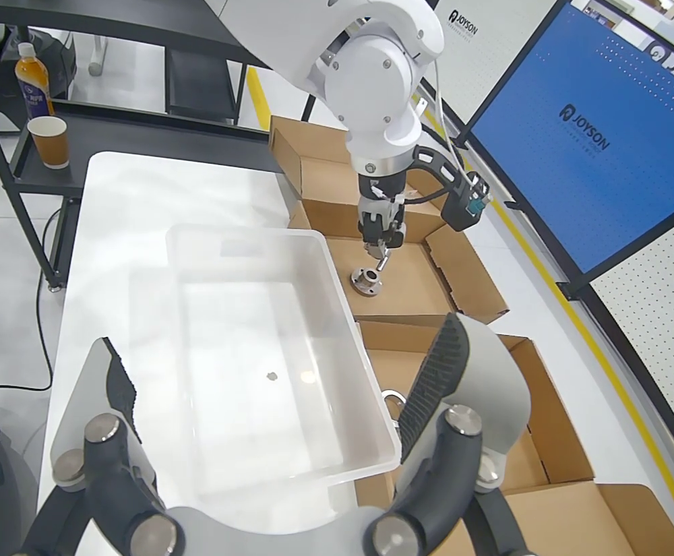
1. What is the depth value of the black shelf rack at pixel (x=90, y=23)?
19.9 inches
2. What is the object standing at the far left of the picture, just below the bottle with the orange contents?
It is a brown paper cup.
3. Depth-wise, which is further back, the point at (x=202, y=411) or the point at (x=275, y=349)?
the point at (x=275, y=349)
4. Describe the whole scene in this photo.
A gripper's two jaws frame the bottom of the view, above a white table holding a white plastic bin. Beside it, a white robot arm reaches down to a metal part in an open cardboard box, with another cardboard box nearby. Black shelving stands at the upper left, and panels marked JOYSON line the right side beside a yellow floor line.
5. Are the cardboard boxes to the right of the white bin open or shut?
They are open.
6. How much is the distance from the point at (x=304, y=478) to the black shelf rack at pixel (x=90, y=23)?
31.2 inches
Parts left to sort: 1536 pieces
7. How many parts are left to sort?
1536 pieces
